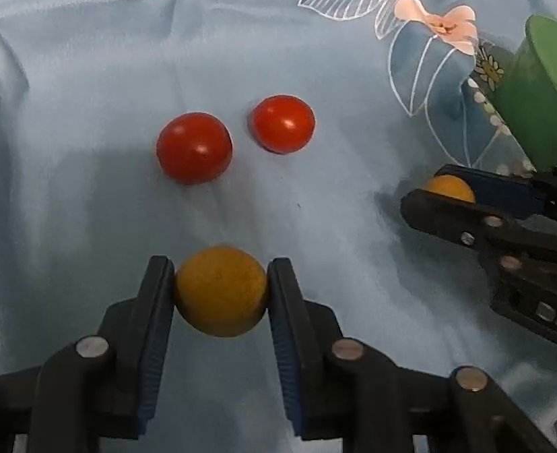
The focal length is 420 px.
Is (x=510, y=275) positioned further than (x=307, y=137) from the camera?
No

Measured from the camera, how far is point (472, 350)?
0.186m

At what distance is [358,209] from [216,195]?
7.1 cm

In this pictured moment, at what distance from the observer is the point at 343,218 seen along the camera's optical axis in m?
0.199

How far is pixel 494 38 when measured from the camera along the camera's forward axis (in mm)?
361

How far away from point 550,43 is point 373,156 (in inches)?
6.39

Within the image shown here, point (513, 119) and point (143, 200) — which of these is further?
point (513, 119)

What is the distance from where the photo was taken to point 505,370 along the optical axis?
18.0cm

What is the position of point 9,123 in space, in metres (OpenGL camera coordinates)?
(-0.123, 0.044, -0.156)

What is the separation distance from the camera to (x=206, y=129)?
0.167 m

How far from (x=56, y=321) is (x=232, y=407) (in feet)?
0.236

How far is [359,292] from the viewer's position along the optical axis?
7.26 inches

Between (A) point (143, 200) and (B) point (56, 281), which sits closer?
(B) point (56, 281)

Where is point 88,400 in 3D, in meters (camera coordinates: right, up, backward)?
(-0.034, -0.034, -0.066)

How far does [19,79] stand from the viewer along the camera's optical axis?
0.165m

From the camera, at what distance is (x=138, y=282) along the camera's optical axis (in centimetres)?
15.4

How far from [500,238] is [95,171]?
166 mm
